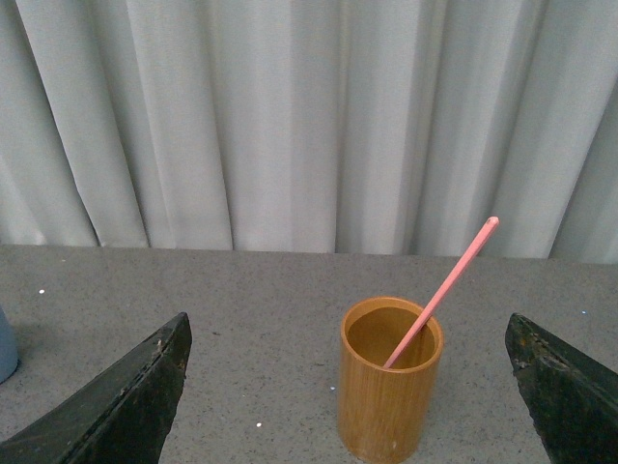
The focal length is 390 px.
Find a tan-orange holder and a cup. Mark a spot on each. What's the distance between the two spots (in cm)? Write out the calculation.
Tan-orange holder: pixel (390, 378), depth ~ 28.2 cm
Cup: pixel (6, 346), depth ~ 41.6 cm
Offset across the image ~ 39.1 cm
Depth offset = 41.6 - 28.2 = 13.4 cm
Total distance = sqrt(offset across the image**2 + depth offset**2) = sqrt(39.1**2 + 13.4**2) = 41.3 cm
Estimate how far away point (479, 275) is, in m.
0.587
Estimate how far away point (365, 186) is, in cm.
60.6
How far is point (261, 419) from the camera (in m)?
0.383
